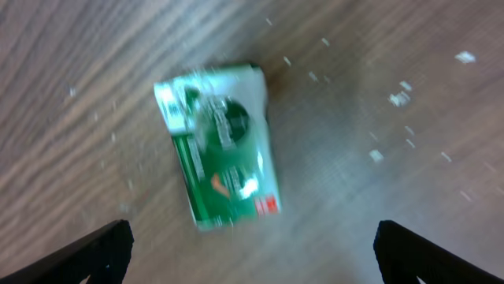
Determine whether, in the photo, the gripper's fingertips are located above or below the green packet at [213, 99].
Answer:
Below
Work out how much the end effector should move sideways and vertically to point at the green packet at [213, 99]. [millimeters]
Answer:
Left 19 mm and up 36 mm
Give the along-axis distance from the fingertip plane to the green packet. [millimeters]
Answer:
54 mm
